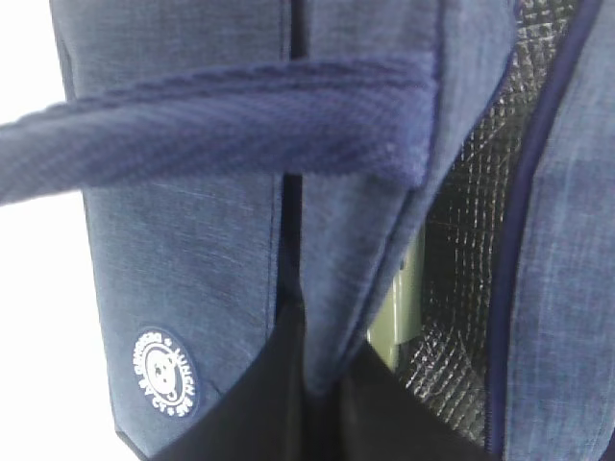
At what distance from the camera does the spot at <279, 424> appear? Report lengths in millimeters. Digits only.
70
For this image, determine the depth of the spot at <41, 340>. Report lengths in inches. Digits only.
9.1
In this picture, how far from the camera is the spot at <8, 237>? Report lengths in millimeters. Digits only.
217
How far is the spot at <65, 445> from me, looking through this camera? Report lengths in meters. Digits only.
0.246
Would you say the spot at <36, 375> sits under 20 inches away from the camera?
yes
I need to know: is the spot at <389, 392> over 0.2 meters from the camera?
no
